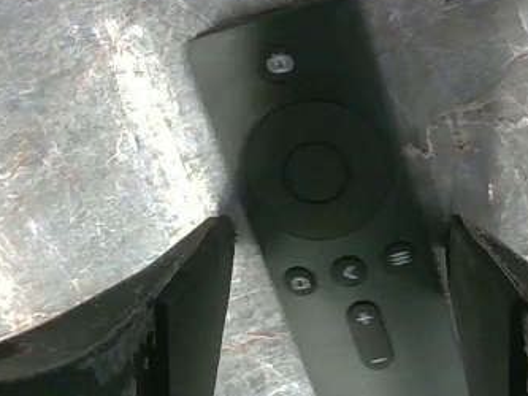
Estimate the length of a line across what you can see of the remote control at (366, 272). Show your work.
Actual span: about 3.9 cm
Opposite edges: (281, 299), (431, 253)
Span in pixels = sqrt((431 - 281)^2 + (299 - 253)^2) = 157 px
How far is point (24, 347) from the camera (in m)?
0.08
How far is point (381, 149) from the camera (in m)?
0.14
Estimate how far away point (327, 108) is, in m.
0.14
